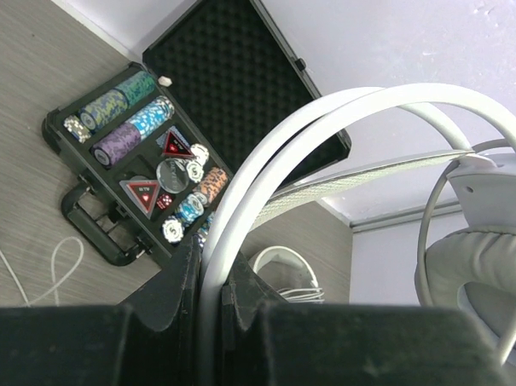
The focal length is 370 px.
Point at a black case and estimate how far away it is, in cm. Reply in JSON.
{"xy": [242, 84], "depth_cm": 60.9}
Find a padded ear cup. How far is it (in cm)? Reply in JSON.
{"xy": [481, 260], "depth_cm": 16.3}
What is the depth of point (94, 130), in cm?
54.7
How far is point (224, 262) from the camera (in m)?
0.100
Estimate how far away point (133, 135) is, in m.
0.562
